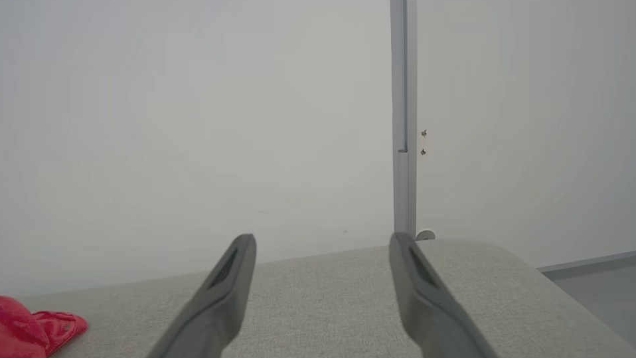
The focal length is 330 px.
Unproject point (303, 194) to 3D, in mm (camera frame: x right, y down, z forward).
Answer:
(-29, 31, 618)

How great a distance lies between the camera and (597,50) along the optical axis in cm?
69.4

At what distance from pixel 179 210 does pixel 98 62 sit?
0.891 ft

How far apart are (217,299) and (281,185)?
528 millimetres

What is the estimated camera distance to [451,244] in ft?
1.70

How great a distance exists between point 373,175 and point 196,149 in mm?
324

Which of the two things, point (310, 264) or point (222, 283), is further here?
point (310, 264)

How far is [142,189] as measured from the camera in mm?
570

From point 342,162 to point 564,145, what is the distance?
540 mm

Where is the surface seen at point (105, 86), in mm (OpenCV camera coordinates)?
(-337, -146, 514)

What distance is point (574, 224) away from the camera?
0.82 metres

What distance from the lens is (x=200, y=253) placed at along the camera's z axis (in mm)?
623

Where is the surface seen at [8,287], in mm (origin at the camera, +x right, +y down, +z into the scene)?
(-584, 206, 588)

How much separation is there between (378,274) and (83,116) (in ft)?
1.70

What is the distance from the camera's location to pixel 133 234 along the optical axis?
592 millimetres

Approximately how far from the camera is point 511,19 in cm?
64.9

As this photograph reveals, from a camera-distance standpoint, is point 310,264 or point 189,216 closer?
point 310,264

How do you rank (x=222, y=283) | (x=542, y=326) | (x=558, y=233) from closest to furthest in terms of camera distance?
1. (x=222, y=283)
2. (x=542, y=326)
3. (x=558, y=233)

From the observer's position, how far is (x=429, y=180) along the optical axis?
0.72 meters

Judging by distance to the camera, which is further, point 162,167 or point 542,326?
point 162,167

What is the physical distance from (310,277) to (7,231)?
1.822 ft

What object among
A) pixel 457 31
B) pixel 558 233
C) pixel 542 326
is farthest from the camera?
pixel 558 233

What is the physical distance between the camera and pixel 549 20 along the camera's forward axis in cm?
66.1
